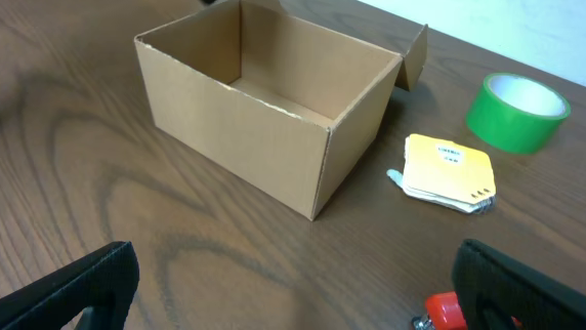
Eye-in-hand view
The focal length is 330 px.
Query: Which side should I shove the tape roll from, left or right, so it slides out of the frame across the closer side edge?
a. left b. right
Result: a
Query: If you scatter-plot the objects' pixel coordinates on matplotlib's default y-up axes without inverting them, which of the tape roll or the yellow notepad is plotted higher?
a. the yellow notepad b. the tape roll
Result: a
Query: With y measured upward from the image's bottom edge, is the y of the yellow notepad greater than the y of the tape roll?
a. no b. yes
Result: a
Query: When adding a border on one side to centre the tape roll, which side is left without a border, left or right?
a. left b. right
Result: a
